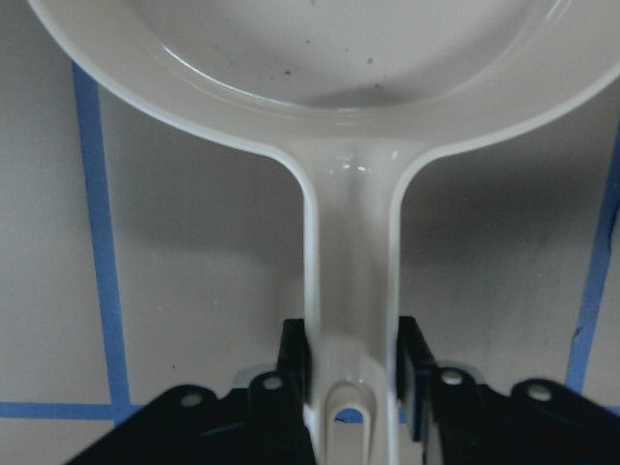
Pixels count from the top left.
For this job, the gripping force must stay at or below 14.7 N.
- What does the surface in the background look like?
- Light grey with blue lines
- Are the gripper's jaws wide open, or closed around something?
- The jaws are closed around the handle of a pale object.
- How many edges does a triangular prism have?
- Nine edges
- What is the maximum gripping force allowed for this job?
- The maximum gripping force allowed is 14.7 N.
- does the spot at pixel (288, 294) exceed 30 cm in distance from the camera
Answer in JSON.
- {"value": false}
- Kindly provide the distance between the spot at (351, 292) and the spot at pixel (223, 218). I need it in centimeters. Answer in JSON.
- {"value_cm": 8.2}
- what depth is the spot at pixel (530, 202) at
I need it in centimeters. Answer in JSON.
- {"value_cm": 21.1}
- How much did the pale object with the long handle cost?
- Can't tell from the photo.
